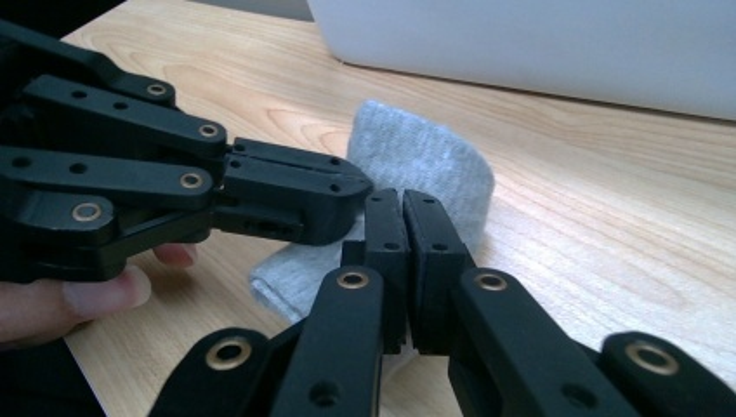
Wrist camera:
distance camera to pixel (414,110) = 7.3 in
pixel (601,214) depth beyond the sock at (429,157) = 1.4 in
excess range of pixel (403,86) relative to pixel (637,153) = 2.3 in
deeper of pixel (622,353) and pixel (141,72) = Pixel (141,72)
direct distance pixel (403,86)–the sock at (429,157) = 4.6 in
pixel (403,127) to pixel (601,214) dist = 3.3 in
